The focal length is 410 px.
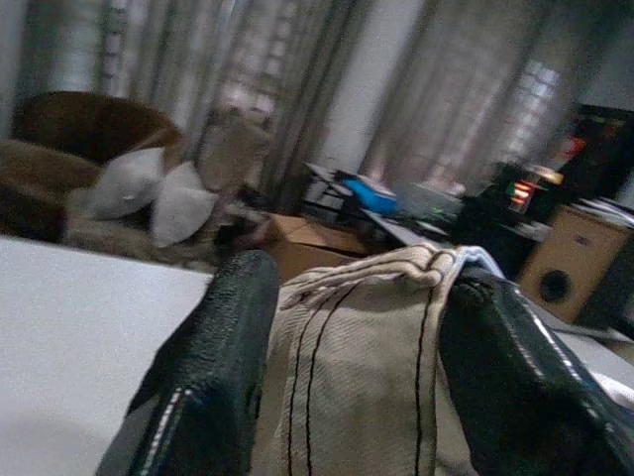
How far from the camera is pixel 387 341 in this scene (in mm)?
95

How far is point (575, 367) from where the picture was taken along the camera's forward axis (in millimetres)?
64

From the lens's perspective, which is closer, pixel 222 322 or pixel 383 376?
pixel 222 322

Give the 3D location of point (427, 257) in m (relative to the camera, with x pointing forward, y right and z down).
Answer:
(0.103, 0.027, 0.005)

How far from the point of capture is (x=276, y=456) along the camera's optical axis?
3.75 inches

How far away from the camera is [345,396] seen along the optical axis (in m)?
0.10

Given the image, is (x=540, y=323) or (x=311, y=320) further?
(x=311, y=320)

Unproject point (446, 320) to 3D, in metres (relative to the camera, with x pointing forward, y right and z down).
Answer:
(0.085, 0.026, 0.017)

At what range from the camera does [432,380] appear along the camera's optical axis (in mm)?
86

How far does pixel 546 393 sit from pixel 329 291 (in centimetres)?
6.4

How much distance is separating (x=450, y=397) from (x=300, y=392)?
3.6 centimetres

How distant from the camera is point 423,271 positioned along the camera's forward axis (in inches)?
3.77

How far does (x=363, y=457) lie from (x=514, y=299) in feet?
0.16

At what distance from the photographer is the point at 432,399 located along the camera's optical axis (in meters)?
0.09

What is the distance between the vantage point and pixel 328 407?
0.10m

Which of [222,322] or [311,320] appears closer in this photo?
[222,322]

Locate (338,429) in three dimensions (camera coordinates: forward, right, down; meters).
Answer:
(0.095, 0.004, 0.045)

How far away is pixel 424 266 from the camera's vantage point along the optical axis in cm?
9.8

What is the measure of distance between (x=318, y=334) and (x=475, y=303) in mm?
42

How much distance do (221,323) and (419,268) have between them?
0.169 ft

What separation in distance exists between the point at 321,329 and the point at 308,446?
0.090 ft
